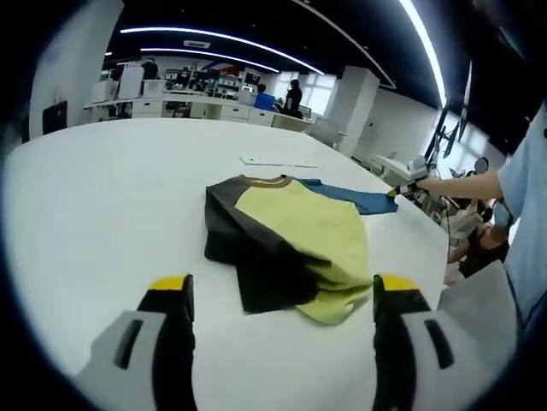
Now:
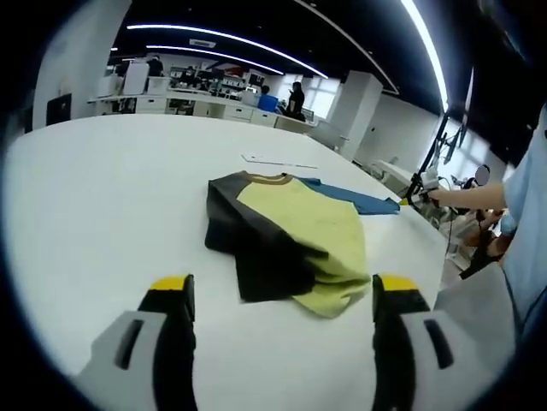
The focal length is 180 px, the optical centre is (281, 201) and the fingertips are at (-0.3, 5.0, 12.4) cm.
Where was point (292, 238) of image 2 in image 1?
[294, 247]
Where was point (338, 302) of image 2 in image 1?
[341, 310]
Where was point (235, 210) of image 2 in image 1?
[234, 219]
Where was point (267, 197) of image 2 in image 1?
[267, 201]
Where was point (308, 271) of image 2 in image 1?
[310, 278]
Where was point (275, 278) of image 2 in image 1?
[277, 288]
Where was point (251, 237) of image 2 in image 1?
[251, 248]
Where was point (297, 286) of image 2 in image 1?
[299, 294]
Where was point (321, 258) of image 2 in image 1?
[324, 266]
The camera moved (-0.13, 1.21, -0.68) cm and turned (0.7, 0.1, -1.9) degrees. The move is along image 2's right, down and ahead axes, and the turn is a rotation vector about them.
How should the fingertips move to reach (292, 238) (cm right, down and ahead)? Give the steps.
Match in image 1: (294, 247)
Lens distortion: small
Without the rotation = (294, 247) rotated by (-0.7, -0.1, 1.9) degrees = (292, 250)
Disparity in y = 250 - 238 = 12 px
Pixels from centre = 250 - 201 = 49 px
Depth = (focal length × move down - pixels from centre × move ahead) / disparity = (180 × 1.21 - 49 × (-0.68)) / 12 = (217.8 - (-33.32)) / 12 = 251.12 / 12 = 20.9 cm
Right of the camera = (x - centre x) × depth / focal length = (292 - 281) × 20.9 / 180 = 1.3 cm
Down from the camera = (y - centre y) × depth / focal length = (238 - 201) × 20.9 / 180 = 4.3 cm
Offset = (right, down, depth) - fingertips = (1.3, 4.3, 20.9) - (-0.3, 5.0, 12.4) = (1.6, -0.7, 8.5) cm
Between the fingers? no
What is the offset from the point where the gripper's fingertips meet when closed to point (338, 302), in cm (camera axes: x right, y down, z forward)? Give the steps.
Match in image 1: (341, 310)
Lens distortion: too large to triangulate
Estimated depth ≈ 17.9 cm
Right of the camera ≈ 6.6 cm
Down from the camera ≈ 11.8 cm
Offset = (right, down, depth) - fingertips = (6.6, 11.8, 17.9) - (-0.3, 5.0, 12.4) = (6.9, 6.8, 5.5) cm
Between the fingers? no
